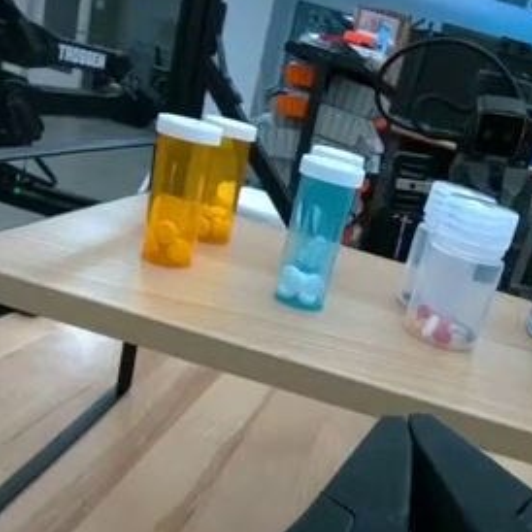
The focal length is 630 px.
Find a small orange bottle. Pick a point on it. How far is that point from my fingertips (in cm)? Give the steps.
Where the fingertips would meet: pixel (405, 437), depth ~ 10.9 cm
Small orange bottle: pixel (187, 150), depth ~ 25.6 cm
Forward = object depth - fingertip depth = 25.6 - 10.9 = 14.7 cm
Right of the fingertips ~ -7.4 cm
Down from the fingertips ~ -9.2 cm
Distance = sqrt(forward**2 + right**2 + down**2) = sqrt(14.7**2 + (-7.4)**2 + (-9.2)**2) = 18.9 cm
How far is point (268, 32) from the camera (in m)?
3.663
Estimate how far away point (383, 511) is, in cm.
7.0
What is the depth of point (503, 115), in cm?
56.6
